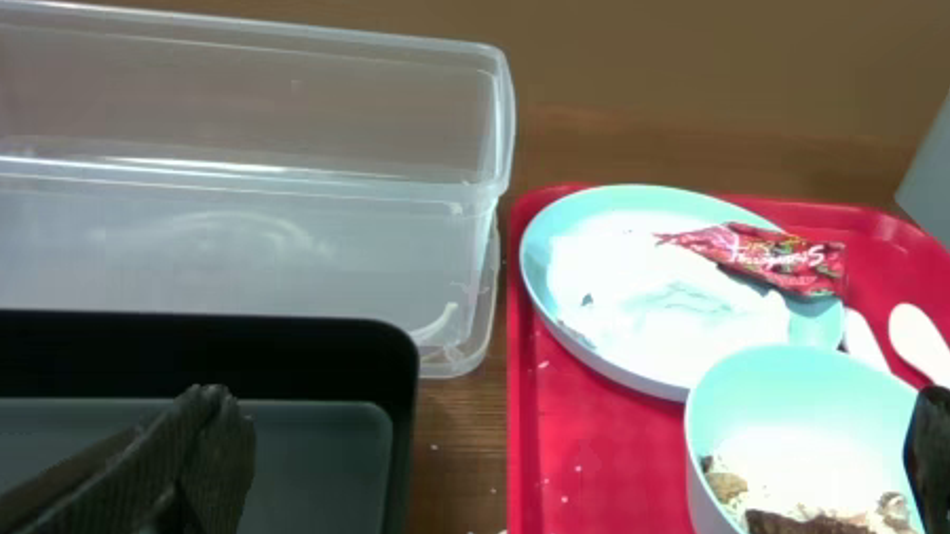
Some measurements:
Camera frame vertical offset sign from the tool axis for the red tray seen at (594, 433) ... Down.
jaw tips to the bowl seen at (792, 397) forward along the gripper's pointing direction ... 164 mm.
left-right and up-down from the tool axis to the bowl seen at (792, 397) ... Right by 97 mm / down by 153 mm.
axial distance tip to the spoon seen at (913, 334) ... 238 mm.
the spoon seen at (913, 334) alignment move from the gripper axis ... Right by 189 mm / down by 177 mm.
